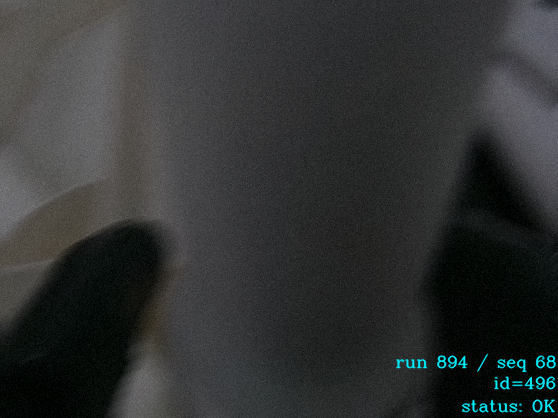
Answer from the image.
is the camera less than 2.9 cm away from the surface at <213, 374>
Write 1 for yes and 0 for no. 0
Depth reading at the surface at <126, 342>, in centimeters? 6.7
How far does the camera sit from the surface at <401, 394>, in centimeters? 6.7
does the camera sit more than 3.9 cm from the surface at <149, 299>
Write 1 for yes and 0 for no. 1
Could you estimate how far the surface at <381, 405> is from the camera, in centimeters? 6.5
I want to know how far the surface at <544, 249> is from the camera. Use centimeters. 7.2
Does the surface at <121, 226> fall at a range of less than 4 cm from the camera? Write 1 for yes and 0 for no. 0
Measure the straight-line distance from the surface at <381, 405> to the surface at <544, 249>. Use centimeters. 3.6
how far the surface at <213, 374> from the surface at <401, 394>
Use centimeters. 2.9
